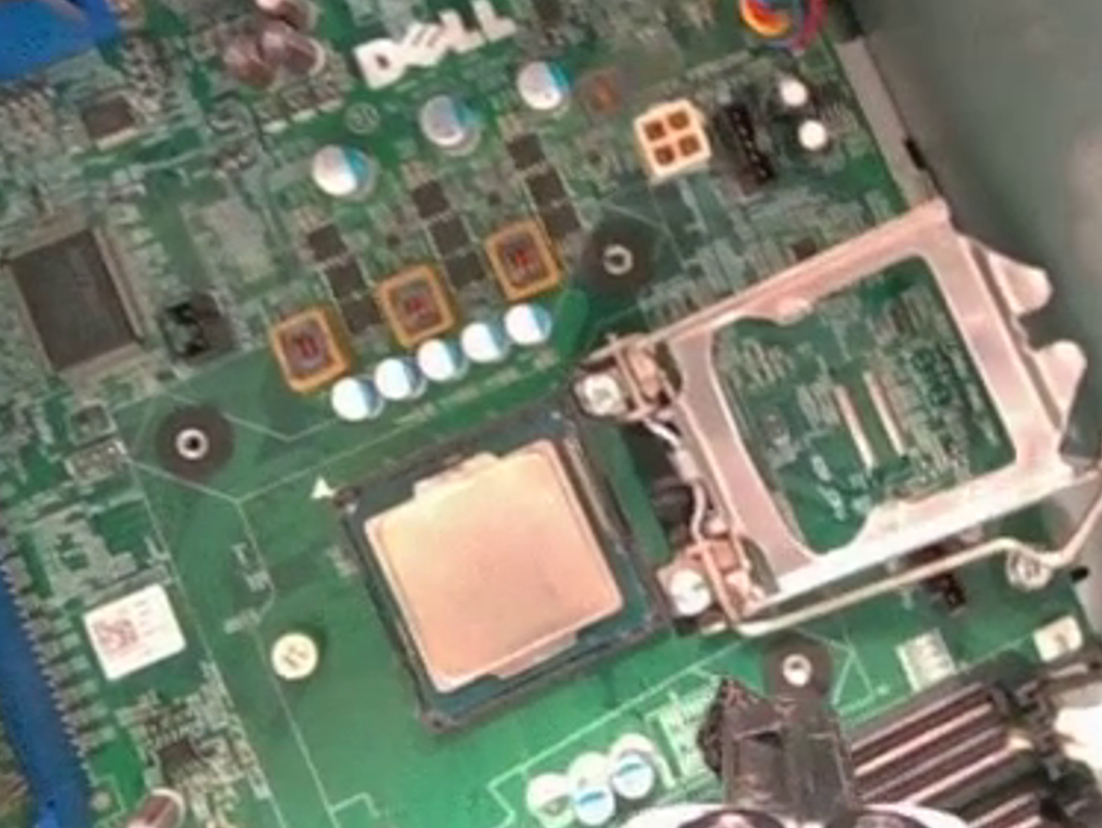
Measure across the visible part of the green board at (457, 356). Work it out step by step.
Physical size ≈ 16.0 cm
Endpoints: (13, 569), (883, 153)
Apparent size = √((883 − 13)² + (569 − 153)²) = 964 px
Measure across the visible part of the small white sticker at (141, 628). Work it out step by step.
Physical size ≈ 1.3 cm
Endpoints: (96, 648), (175, 615)
Apparent size = √((175 − 96)² + (648 − 615)²) = 86 px
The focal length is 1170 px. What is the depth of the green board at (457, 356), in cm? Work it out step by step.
Depth = focal length × physical size ÷ apparent size = 1170 × 16.0 ÷ 964 = 19.4 cm
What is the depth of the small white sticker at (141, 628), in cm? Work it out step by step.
Depth = focal length × physical size ÷ apparent size = 1170 × 1.3 ÷ 86 = 17.7 cm
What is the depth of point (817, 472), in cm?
20.1
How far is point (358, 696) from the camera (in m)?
0.190
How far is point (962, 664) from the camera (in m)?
0.202
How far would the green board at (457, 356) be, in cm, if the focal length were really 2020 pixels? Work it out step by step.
Depth = focal length × physical size ÷ apparent size = 2020 × 16.0 ÷ 964 = 33.5 cm
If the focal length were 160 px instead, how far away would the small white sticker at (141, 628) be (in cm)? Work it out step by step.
Depth = focal length × physical size ÷ apparent size = 160 × 1.3 ÷ 86 = 2.4 cm
